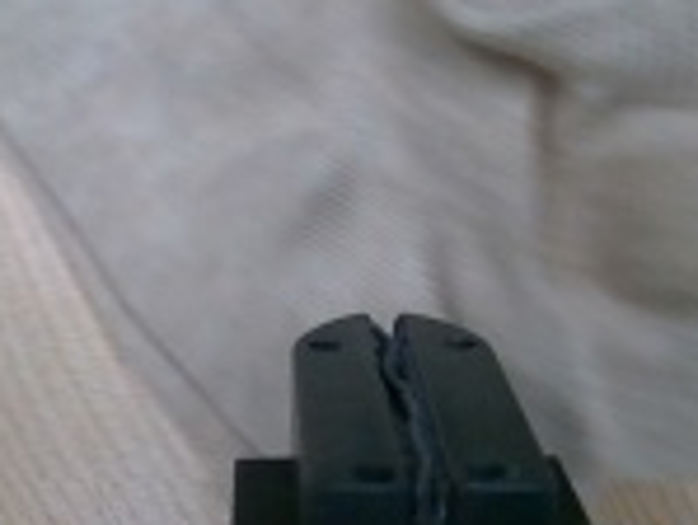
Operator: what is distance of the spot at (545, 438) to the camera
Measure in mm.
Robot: The depth is 119 millimeters.
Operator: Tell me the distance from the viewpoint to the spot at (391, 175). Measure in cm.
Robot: Somewhere near 12.5 centimeters.
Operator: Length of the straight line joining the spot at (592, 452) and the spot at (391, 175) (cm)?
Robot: That's roughly 4.0 centimeters.
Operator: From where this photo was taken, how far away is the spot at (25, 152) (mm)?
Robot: I'd estimate 128 millimeters.
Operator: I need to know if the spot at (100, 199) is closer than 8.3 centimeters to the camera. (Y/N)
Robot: N
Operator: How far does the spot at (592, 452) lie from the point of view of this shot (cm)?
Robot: The depth is 11.9 centimeters.
